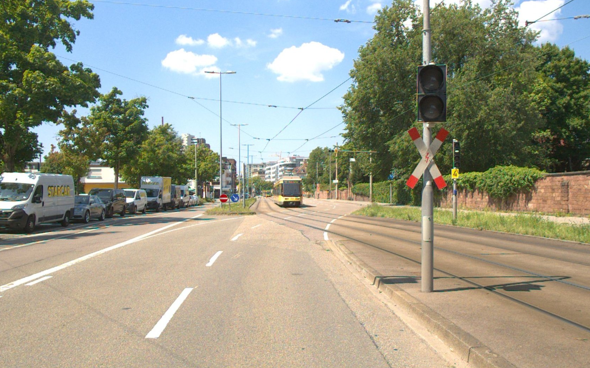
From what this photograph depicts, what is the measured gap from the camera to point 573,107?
72.9 metres

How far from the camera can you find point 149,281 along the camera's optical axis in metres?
9.55

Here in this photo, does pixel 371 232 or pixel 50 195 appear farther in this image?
pixel 50 195

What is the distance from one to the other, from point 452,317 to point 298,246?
960 centimetres

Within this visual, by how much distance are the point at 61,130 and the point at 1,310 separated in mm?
35050

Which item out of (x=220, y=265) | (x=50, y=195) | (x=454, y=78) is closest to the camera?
(x=220, y=265)

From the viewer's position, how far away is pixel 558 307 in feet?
22.3

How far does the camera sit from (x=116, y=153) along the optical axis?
1857 inches

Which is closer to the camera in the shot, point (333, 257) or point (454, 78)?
point (333, 257)

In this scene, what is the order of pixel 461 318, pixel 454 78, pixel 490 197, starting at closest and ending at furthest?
pixel 461 318, pixel 490 197, pixel 454 78

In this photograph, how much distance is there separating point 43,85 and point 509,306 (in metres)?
23.8

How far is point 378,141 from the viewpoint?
53681 mm

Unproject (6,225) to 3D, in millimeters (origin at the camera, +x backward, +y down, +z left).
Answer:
(-23292, 1631, 11911)

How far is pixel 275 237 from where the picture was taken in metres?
18.7

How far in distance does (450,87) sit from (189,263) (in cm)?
3764

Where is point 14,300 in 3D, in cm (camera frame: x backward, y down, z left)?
(-803, 158, 399)

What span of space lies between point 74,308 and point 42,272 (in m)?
3.96

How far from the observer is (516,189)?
33.0 metres

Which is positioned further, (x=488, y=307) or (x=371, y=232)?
(x=371, y=232)

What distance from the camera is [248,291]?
28.8 feet

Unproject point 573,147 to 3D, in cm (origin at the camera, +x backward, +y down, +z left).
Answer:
(-7838, -482, -3797)

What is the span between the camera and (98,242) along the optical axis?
17.8 metres

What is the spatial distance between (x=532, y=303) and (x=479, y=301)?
0.63m
